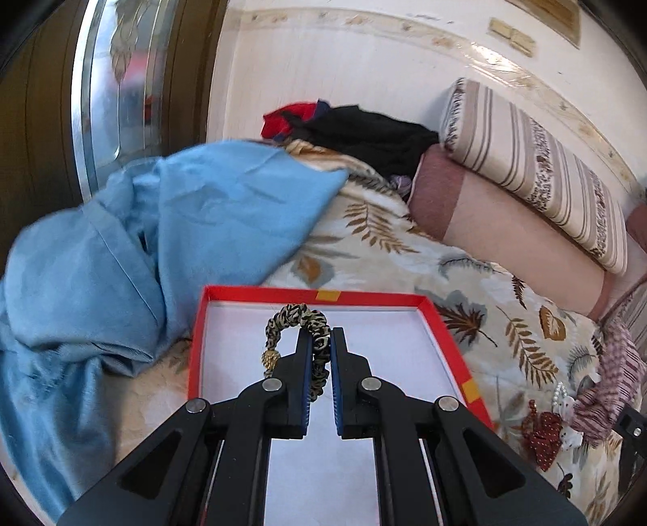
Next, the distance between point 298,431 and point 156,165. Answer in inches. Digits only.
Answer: 21.1
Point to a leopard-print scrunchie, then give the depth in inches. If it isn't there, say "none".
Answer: 319,340, 4.5 in
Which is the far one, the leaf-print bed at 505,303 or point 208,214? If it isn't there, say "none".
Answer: leaf-print bed at 505,303
